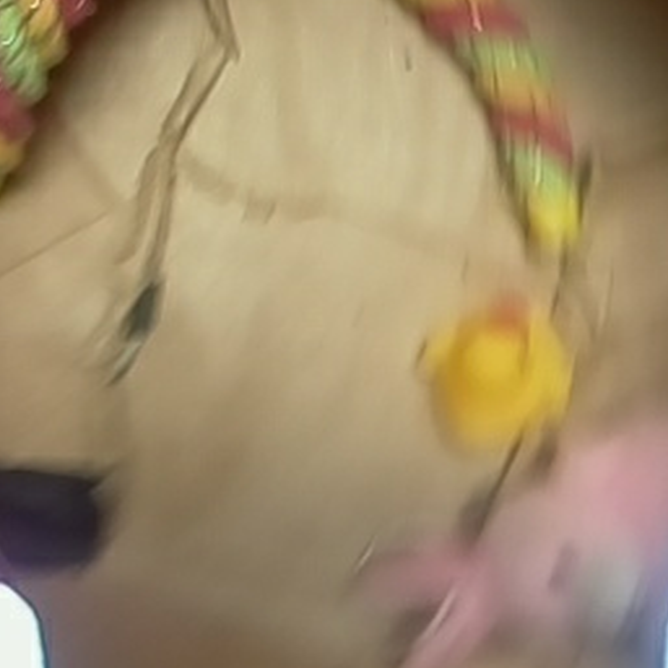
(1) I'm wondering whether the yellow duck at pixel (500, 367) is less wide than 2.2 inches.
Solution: yes
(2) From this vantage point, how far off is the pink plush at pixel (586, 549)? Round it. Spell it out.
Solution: eight inches
